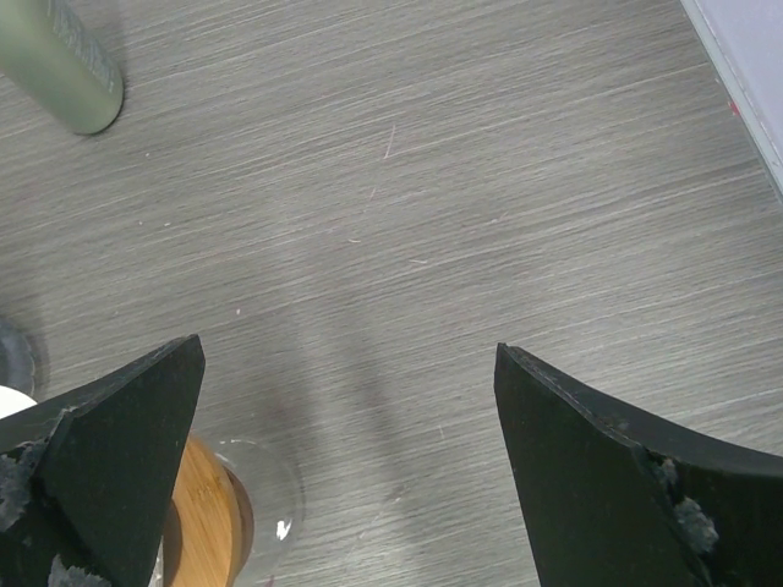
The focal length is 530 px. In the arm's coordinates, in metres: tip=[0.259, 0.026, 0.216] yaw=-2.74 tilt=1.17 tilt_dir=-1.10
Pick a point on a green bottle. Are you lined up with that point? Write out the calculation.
Green bottle: pixel (26, 33)
Where the gripper would land if lowered straight down: (399, 409)
Error right in the picture ≈ -0.223 m
Error up in the picture ≈ 0.225 m
Picture right, in the arm's axes = (cos(yaw), sin(yaw)) = (cos(-2.74), sin(-2.74)) = (-0.920, -0.391)
Picture up, in the arm's axes = (-sin(yaw), cos(yaw)) = (0.391, -0.920)
Move = error right × picture right + error up × picture up = -0.223 × (-0.920, -0.391) + 0.225 × (0.391, -0.920) = (0.293, -0.120) m
New position = tip + move = (0.259, 0.026) + (0.293, -0.120) = (0.552, -0.094) m
Length of the move = √(0.293² + (-0.120)²) = 0.317 m
Lined up (within 0.02 m)? 0.317 ≥ 0.02, so no
